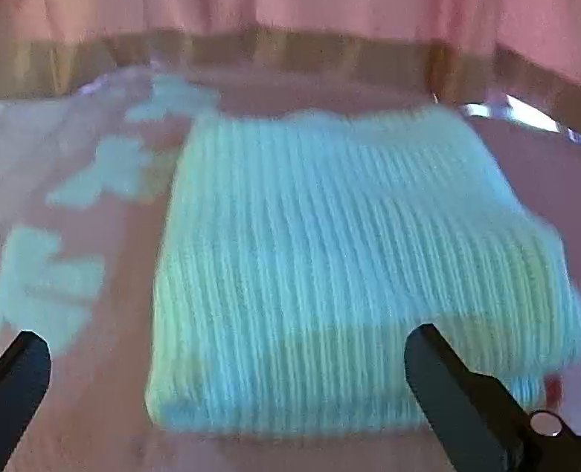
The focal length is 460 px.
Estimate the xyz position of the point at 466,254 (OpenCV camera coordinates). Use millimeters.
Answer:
(92, 10, 227)

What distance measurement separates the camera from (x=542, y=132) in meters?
0.536

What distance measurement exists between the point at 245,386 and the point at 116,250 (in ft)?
0.582

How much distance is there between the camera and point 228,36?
0.474 m

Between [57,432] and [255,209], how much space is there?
171 mm

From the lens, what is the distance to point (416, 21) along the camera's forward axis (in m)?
0.471

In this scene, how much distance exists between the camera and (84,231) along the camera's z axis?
1.105ft

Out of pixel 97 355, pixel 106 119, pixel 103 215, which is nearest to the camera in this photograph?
pixel 97 355

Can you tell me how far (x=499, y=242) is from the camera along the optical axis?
0.228 meters

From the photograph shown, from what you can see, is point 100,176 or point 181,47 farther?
point 181,47

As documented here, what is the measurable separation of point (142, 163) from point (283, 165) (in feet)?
0.595

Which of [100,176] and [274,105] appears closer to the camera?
[100,176]

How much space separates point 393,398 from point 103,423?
156 mm

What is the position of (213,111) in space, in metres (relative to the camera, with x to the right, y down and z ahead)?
(-0.083, -0.135, 0.481)

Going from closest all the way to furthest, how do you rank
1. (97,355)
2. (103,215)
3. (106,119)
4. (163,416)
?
(163,416)
(97,355)
(103,215)
(106,119)

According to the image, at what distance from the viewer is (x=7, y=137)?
1.375 feet

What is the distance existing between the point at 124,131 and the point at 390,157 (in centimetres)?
28.4

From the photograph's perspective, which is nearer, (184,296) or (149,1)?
(184,296)

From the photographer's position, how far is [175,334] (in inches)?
8.49

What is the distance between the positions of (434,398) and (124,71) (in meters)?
0.489

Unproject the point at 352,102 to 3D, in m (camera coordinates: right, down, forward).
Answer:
(0.076, -0.156, 0.523)

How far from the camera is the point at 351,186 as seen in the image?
27.1 cm

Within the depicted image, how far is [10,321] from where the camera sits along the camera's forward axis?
26.5 cm
